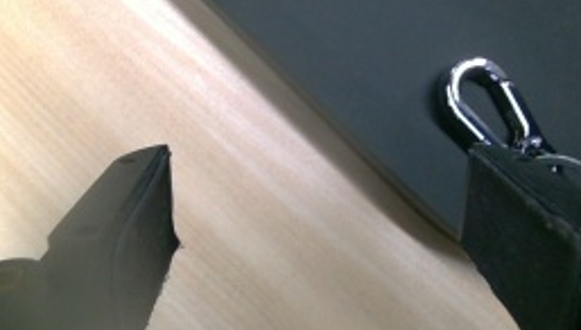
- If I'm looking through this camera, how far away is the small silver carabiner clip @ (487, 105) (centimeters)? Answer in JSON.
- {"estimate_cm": 15.9}
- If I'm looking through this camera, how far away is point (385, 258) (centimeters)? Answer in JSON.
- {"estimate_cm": 15.9}
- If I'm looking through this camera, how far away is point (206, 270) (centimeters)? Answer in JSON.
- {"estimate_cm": 15.9}
